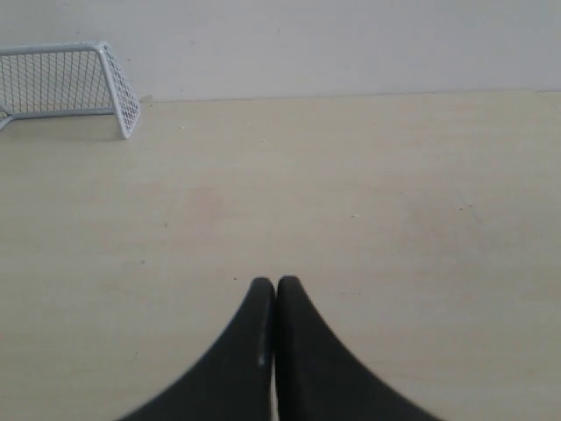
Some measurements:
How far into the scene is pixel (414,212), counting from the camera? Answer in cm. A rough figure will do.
Roughly 41 cm from the viewpoint.
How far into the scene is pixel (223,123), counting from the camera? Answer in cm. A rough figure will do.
Roughly 59 cm from the viewpoint.
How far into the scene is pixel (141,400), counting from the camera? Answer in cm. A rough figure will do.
Roughly 28 cm from the viewpoint.
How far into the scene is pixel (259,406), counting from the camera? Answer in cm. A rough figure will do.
Roughly 6 cm from the viewpoint.
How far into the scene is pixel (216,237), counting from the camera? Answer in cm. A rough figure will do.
Roughly 40 cm from the viewpoint.
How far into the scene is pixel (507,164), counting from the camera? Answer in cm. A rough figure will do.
Roughly 47 cm from the viewpoint.
